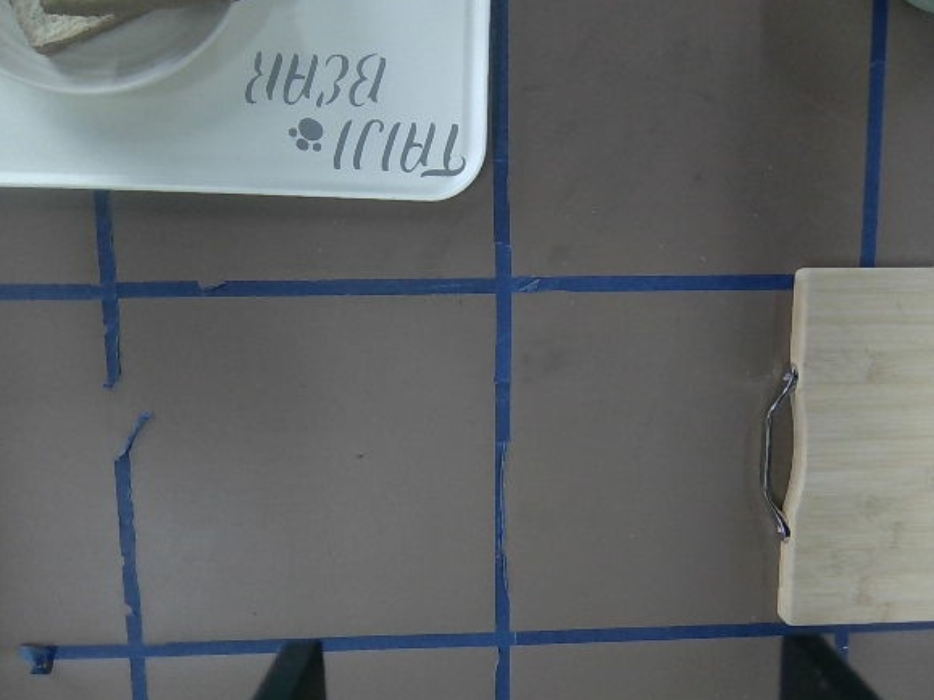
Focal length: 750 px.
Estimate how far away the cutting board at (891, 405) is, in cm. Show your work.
Actual size ≈ 23.3 cm
Opposite edges: (891, 270), (891, 620)
Apparent size = 620 - 270 = 350 px
Distance from the camera = focal length * actual size / apparent size = 750 * 23.3 / 350 = 49.9 cm
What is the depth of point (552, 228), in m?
0.47
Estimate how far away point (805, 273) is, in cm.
47.2
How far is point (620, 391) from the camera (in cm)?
48.7
